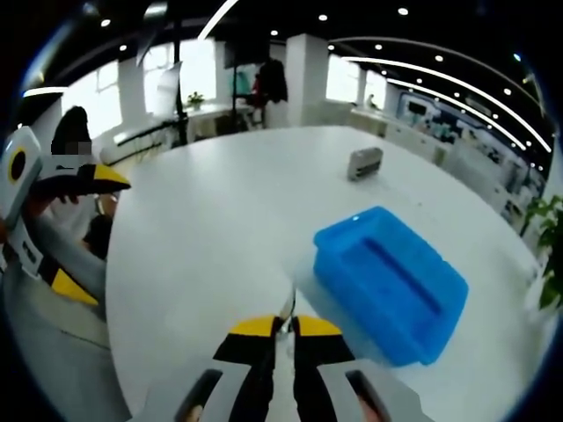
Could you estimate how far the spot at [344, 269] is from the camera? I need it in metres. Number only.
0.154

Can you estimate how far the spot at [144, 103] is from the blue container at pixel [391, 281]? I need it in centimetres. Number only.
417.7

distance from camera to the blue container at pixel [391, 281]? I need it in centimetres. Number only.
19.7

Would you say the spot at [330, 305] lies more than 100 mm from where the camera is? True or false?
true

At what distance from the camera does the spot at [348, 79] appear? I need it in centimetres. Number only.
397.8

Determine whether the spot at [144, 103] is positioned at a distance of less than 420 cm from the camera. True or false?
true

